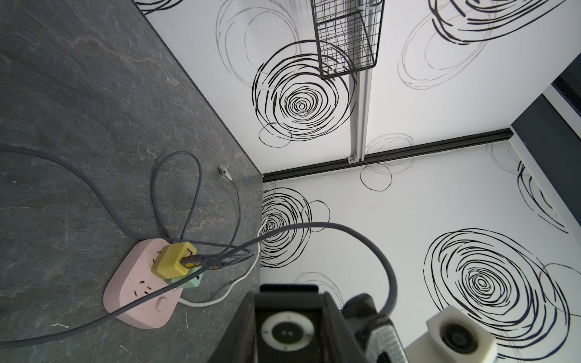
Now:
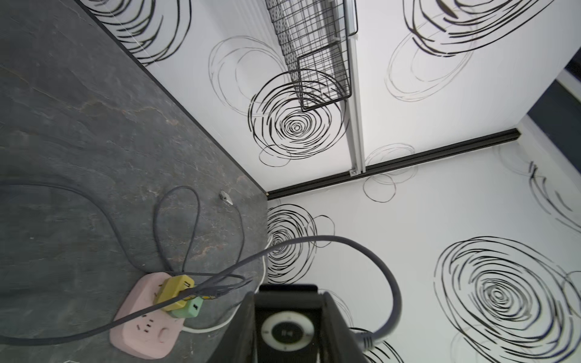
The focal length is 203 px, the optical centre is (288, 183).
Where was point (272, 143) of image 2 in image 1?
[274, 121]
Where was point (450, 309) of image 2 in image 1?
[437, 295]
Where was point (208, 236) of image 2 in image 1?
[205, 209]
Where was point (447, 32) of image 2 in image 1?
[466, 17]
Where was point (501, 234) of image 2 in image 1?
[488, 226]
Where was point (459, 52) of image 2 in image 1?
[473, 41]
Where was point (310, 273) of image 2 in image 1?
[302, 256]
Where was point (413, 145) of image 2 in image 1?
[412, 137]
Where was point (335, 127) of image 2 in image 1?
[341, 109]
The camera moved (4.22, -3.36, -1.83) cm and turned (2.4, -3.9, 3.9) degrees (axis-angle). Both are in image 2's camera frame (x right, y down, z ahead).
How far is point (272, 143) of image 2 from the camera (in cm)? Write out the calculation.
Same point in image 1: (274, 121)
Lens distortion: small
With the camera's turn undone = (274, 121) rotated by (-2.4, 3.9, -3.9) degrees = (284, 131)
Shift in x = 284 - 272 = 12 px
Pixels from centre = 284 - 288 = -4 px
Depth = (focal length * move right - pixels from centre * move ahead) / shift = (203 * 4.22 - (-4) * (-1.83)) / 12 = (856.66 - 7.32) / 12 = 849.34 / 12 = 70.8 cm
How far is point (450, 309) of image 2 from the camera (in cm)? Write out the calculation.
Same point in image 1: (437, 295)
Lens distortion: small, but non-square pixels can throw off triangulation
Depth by eye ≈ 57.9 cm
